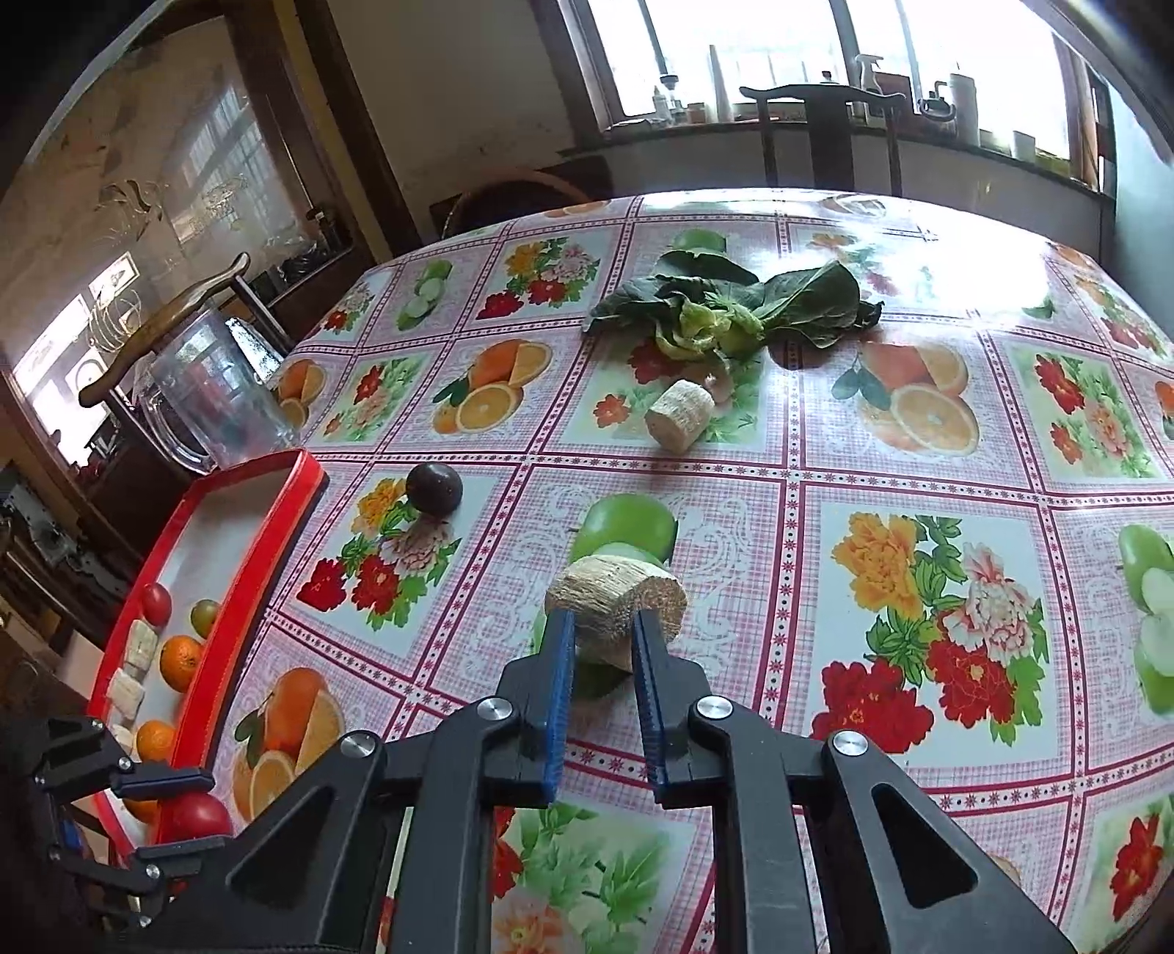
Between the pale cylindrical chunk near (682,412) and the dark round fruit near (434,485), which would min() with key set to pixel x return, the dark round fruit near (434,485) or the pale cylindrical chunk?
the dark round fruit
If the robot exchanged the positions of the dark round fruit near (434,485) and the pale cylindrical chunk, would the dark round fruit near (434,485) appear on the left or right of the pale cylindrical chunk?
right
